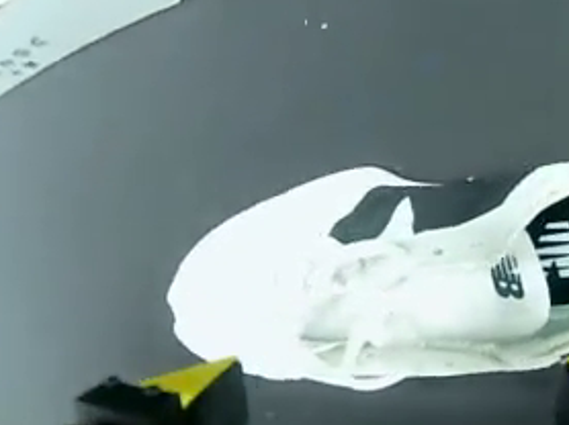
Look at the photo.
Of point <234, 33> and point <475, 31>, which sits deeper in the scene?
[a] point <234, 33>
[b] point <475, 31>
a
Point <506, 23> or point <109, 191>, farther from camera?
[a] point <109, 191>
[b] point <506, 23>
a
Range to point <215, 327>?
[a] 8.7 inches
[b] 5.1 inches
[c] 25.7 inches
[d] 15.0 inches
a
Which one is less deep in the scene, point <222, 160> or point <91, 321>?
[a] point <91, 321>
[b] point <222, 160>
b
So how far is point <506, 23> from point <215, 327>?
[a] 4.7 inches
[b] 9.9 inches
b
